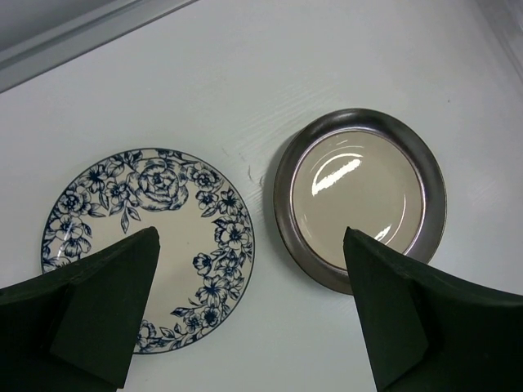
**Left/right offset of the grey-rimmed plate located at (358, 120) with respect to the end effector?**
right by 12.4cm

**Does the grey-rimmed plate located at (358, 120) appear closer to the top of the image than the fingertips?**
yes

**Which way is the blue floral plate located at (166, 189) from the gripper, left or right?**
left

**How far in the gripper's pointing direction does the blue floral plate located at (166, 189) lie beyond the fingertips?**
15.3cm

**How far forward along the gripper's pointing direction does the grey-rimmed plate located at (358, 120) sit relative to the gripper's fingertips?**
24.0cm

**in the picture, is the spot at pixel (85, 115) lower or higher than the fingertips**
higher

